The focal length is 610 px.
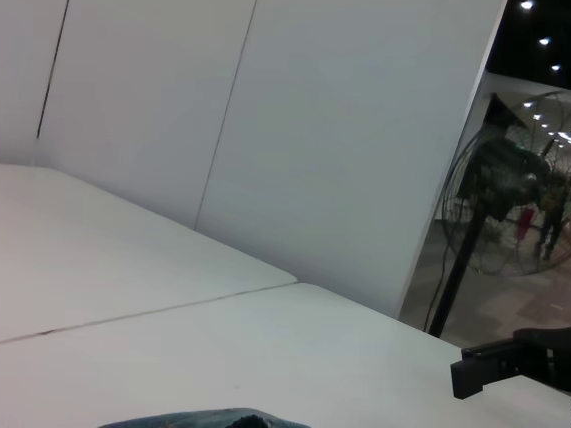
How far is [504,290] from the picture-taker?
3.946 metres

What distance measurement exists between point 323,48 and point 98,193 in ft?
1.532

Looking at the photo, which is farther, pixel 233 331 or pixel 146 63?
pixel 146 63

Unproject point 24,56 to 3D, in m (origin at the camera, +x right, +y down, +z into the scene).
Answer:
(-0.462, -0.280, 1.088)

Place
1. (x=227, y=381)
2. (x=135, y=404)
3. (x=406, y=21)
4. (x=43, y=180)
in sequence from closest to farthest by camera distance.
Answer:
(x=135, y=404) < (x=227, y=381) < (x=406, y=21) < (x=43, y=180)

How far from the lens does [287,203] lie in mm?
981

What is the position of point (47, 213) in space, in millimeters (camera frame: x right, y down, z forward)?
(-334, -1, 861)

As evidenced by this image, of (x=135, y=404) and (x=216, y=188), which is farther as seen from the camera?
(x=216, y=188)

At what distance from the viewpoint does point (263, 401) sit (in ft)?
1.622

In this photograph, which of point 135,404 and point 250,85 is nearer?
point 135,404

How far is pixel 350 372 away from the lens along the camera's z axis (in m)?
0.606

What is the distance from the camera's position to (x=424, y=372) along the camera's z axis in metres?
0.666

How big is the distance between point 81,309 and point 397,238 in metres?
0.493

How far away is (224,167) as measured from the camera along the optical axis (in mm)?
1033

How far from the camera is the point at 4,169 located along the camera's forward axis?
1.062m

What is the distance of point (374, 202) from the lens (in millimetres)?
920

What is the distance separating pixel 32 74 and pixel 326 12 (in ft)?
1.799

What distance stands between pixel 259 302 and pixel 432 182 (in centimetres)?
32.4

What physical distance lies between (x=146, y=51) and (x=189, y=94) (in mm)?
121

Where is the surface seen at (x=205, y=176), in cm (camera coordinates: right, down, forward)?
(-13.8, -6.5, 104.7)

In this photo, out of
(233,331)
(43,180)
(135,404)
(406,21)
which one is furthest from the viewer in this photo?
(43,180)

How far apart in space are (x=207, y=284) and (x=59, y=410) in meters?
0.354

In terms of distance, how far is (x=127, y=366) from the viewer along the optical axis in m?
0.488
